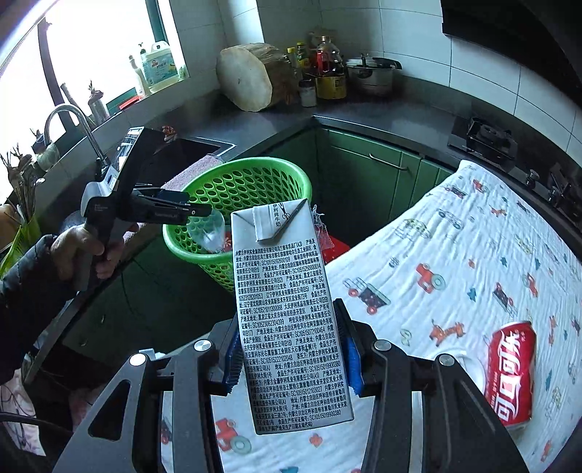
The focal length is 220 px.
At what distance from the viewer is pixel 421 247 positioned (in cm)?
26.4

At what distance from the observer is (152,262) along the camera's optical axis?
467 millimetres

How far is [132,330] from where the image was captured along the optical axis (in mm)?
485

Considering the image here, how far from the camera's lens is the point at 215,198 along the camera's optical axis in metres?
0.480

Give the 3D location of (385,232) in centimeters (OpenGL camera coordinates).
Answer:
(13.1, 2.1, -29.1)

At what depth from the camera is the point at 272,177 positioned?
0.454m

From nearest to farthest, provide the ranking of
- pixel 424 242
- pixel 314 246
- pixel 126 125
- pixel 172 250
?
pixel 314 246 < pixel 424 242 < pixel 172 250 < pixel 126 125

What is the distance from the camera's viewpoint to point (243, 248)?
9.9cm

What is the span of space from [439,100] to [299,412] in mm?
1142

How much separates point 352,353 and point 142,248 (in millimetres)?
509

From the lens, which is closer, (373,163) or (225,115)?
(373,163)

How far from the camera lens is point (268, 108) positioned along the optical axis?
30.25 inches

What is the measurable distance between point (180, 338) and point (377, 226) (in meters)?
0.835

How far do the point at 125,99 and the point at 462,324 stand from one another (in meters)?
1.217

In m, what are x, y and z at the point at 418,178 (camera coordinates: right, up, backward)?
(0.379, 0.203, -0.561)

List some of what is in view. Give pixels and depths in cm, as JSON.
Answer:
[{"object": "milk carton", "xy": [287, 309], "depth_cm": 8.7}]

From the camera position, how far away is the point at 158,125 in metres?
0.711

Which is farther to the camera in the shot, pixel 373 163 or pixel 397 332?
pixel 373 163
